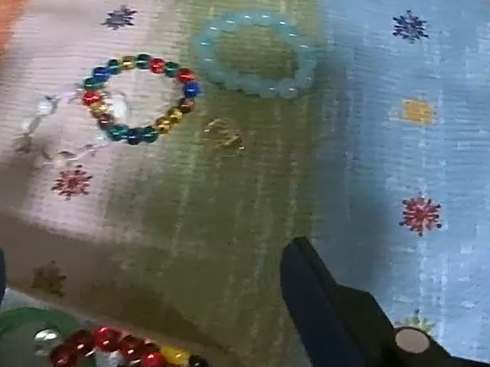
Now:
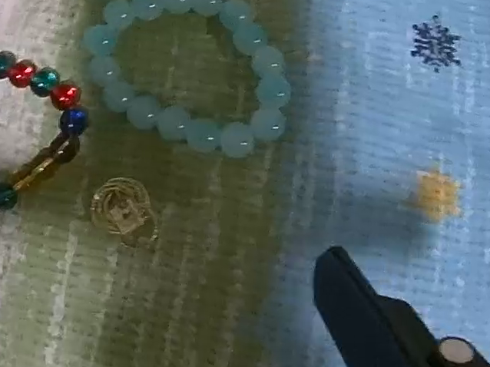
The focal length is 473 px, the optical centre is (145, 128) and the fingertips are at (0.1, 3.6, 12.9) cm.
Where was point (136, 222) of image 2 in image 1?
[232, 139]
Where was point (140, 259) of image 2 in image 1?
[235, 162]
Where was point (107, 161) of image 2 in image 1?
[213, 110]
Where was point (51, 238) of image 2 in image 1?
[179, 157]
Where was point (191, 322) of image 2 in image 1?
[268, 196]
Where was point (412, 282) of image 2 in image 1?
[405, 161]
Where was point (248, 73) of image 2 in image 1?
[292, 54]
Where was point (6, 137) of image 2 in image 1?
[148, 102]
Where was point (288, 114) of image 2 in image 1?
[316, 73]
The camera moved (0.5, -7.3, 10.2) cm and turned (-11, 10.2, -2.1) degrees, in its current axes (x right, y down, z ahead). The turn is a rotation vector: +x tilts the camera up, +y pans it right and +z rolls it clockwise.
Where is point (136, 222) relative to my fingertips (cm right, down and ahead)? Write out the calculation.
In image 1: (232, 139)
Lens distortion: small
With the camera's turn undone = (232, 139) rotated by (11, -10.2, 2.1) degrees = (148, 49)
Parallax in y = 49 − 222 = -173 px
Pixels from centre = 49 − 128 = -79 px
Depth = (focal length × move down − pixels from centre × move ahead) ÷ parallax = (473 × (-7.3) − (-79) × 10.2) ÷ (-173) = (-3452.9 − (-805.8)) ÷ (-173) = -2647.1 ÷ (-173) = 15.3 cm
Right of the camera = (x − centre x) × depth ÷ focal length = (136 − 145) × 15.3 ÷ 473 = -0.3 cm
Down from the camera = (y − centre y) × depth ÷ focal length = (222 − 128) × 15.3 ÷ 473 = 3.0 cm
Offset = (right, down, depth) − fingertips = (-0.3, 3.0, 15.3) − (0.1, 3.6, 12.9) = (-0.4, -0.6, 2.4) cm
If I closed now, would that point be between the fingertips? no
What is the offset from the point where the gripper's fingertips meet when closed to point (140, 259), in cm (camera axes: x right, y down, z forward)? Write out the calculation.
In image 1: (235, 162)
Lens distortion: small
With the camera's turn undone = (235, 162) rotated by (11, -10.2, 2.1) degrees = (150, 73)
Parallax in y = 73 − 259 = -186 px
Pixels from centre = 73 − 128 = -55 px
Depth = (focal length × move down − pixels from centre × move ahead) ÷ parallax = (473 × (-7.3) − (-55) × 10.2) ÷ (-186) = (-3452.9 − (-561)) ÷ (-186) = -2891.9 ÷ (-186) = 15.5 cm
Right of the camera = (x − centre x) × depth ÷ focal length = (140 − 145) × 15.5 ÷ 473 = -0.2 cm
Down from the camera = (y − centre y) × depth ÷ focal length = (259 − 128) × 15.5 ÷ 473 = 4.3 cm
Offset = (right, down, depth) − fingertips = (-0.2, 4.3, 15.5) − (0.1, 3.6, 12.9) = (-0.3, 0.7, 2.6) cm
If I closed now, would that point be between the fingertips? no
